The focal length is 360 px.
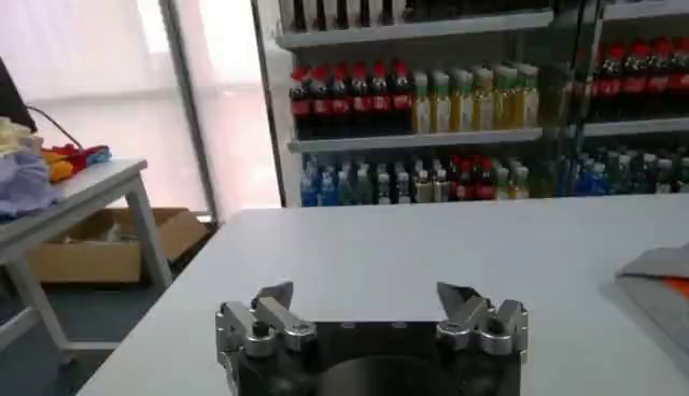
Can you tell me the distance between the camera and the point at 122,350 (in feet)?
1.04

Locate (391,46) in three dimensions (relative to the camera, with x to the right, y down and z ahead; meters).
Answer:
(0.188, -0.641, 1.457)

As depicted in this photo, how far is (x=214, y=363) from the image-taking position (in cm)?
30.0

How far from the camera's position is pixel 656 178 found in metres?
1.26

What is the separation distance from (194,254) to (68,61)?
1.23 m

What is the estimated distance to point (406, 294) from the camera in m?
0.36

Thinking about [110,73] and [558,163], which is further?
[110,73]

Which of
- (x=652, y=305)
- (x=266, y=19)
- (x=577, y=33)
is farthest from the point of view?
(x=266, y=19)

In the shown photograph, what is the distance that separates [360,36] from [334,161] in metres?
0.52

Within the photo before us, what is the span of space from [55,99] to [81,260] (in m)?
0.94

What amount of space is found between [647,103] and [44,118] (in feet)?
9.23

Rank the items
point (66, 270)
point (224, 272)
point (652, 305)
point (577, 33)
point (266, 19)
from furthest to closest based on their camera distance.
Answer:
point (66, 270) → point (266, 19) → point (577, 33) → point (224, 272) → point (652, 305)

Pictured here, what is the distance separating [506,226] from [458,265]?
12.1 cm

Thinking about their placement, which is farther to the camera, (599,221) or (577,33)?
(577,33)

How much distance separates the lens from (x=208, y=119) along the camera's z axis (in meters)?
1.94

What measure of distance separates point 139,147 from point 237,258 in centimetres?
194.6

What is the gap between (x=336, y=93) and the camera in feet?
4.06

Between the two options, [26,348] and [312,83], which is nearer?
[312,83]

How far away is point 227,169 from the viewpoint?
2.04 m

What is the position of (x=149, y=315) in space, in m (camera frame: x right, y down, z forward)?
(-0.201, 0.116, 0.361)

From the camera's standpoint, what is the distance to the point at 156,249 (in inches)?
41.95

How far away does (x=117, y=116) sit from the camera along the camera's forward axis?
1.98m

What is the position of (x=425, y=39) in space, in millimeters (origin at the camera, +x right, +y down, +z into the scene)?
(327, -666, 1441)
